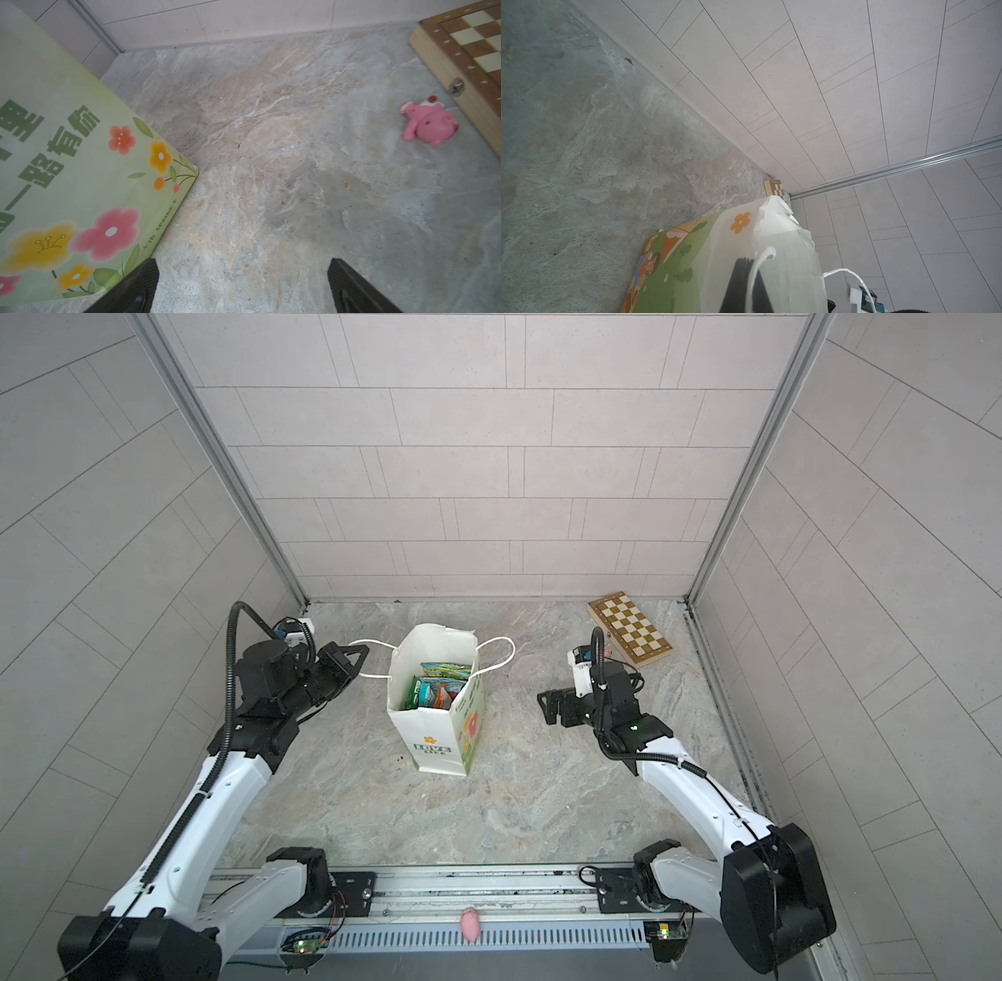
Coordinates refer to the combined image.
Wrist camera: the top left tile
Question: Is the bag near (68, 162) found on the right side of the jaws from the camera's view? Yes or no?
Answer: no

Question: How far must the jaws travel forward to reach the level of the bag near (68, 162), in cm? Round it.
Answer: 8 centimeters

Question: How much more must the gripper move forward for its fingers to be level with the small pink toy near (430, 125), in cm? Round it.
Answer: 15 centimeters

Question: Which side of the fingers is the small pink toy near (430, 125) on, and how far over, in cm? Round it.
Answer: 23 centimeters right

